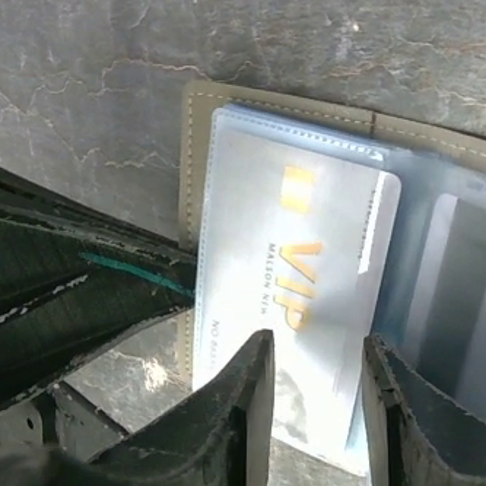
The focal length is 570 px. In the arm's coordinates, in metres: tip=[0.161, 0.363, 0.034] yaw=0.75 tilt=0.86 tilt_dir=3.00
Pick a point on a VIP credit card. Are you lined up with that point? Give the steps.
VIP credit card: at (295, 231)
Where the gripper would land if lowered straight down: (325, 340)
Error right in the picture ~ -0.008 m
Error up in the picture ~ 0.029 m
Picture right, in the arm's axes = (cos(yaw), sin(yaw)) = (cos(0.75), sin(0.75)) = (0.732, 0.682)
Picture up, in the arm's axes = (-sin(yaw), cos(yaw)) = (-0.682, 0.732)
Move = error right * picture right + error up * picture up = -0.008 * (0.732, 0.682) + 0.029 * (-0.682, 0.732) = (-0.026, 0.016) m
Target = tip + move = (0.161, 0.363) + (-0.026, 0.016) = (0.135, 0.379) m
Distance to move = sqrt((-0.026)**2 + 0.016**2) = 0.031 m
Lined up (within 0.02 m)? 0.031 >= 0.02, so no
